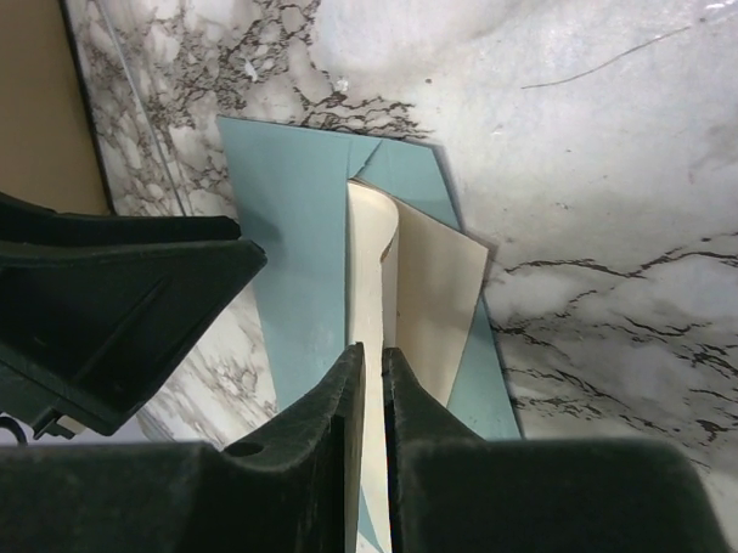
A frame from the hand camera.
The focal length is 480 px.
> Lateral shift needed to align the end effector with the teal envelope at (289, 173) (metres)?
0.036 metres left.
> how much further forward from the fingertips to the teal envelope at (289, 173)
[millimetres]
83 millimetres from the fingertips.
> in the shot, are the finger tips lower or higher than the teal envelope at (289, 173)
In the shot, the finger tips appear lower than the teal envelope at (289, 173).
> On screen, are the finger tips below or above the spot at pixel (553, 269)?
In the photo, the finger tips are below the spot at pixel (553, 269).
